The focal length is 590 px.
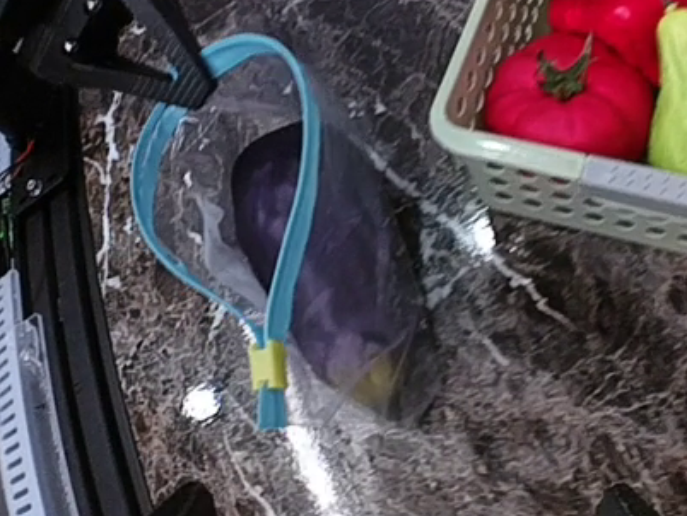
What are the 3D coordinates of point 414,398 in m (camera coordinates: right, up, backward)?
(0.033, -0.066, -0.269)

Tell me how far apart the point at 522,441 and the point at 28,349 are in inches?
12.94

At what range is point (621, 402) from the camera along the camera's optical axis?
23.4cm

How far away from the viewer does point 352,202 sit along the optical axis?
0.779 ft

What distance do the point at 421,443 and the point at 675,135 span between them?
0.17 metres

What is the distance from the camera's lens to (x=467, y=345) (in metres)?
0.27

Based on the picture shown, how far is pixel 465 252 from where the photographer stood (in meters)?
0.29

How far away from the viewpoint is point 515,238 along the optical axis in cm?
28.2

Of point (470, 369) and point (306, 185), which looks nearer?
point (306, 185)

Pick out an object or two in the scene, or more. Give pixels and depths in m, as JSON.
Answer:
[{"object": "dark purple eggplant", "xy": [327, 258], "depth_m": 0.226}]

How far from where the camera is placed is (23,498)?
33.2 cm

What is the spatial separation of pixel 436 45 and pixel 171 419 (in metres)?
0.28

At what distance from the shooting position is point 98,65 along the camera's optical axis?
0.23 m

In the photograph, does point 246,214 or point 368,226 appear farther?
point 246,214

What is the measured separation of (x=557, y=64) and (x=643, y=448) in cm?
17.3

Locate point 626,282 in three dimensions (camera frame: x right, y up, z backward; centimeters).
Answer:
(13.2, -1.3, -25.3)

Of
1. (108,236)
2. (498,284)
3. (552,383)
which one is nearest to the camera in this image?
(552,383)

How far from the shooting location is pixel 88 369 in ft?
1.15
